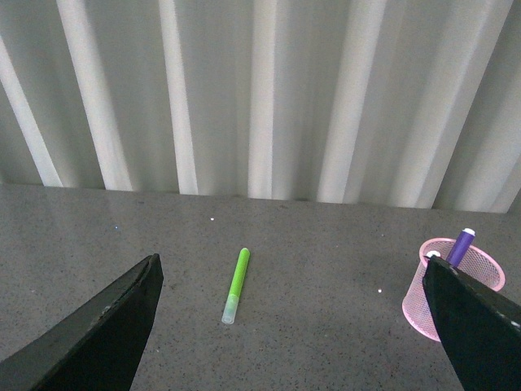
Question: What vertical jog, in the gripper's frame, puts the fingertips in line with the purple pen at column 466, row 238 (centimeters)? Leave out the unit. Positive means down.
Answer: 12.2

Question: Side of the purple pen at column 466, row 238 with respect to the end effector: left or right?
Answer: right

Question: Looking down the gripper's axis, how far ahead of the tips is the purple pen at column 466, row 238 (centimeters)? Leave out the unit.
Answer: 17.8

